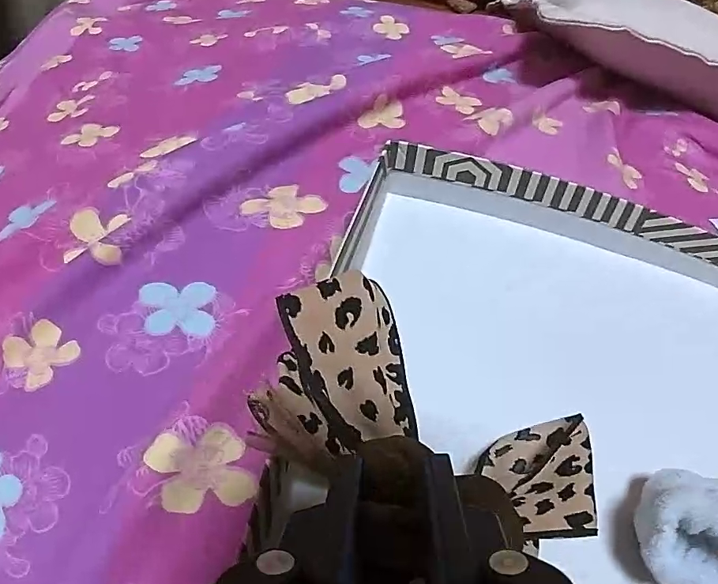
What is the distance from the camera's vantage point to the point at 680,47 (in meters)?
0.321

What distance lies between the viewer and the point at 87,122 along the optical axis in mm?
330

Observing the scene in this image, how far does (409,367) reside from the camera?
0.200 m

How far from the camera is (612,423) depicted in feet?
0.613

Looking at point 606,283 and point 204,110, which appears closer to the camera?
point 606,283

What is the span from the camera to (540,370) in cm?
20.3

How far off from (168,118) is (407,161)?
0.645ft

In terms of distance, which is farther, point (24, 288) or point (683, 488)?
point (24, 288)

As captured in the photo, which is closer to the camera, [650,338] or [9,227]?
[650,338]

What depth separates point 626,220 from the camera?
0.782 ft

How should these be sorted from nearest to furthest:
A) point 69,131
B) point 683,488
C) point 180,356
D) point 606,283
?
point 683,488
point 180,356
point 606,283
point 69,131

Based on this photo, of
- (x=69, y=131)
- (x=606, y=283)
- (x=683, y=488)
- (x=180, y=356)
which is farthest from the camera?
(x=69, y=131)

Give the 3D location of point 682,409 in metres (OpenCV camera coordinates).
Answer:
(0.156, 0.054, 0.192)

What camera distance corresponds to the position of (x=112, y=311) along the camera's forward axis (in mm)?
212

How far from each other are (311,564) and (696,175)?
1.411ft

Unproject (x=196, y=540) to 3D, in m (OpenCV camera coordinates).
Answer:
(-0.060, 0.086, 0.151)

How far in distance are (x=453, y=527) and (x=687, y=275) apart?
25.3 cm

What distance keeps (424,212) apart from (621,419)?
14.8cm

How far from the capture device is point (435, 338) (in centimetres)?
21.1

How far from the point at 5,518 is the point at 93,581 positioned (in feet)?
0.169

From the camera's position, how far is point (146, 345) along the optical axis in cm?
20.4

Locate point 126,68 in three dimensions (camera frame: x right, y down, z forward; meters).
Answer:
(-0.220, -0.215, 0.387)

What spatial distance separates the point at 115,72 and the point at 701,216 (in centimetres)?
51.7
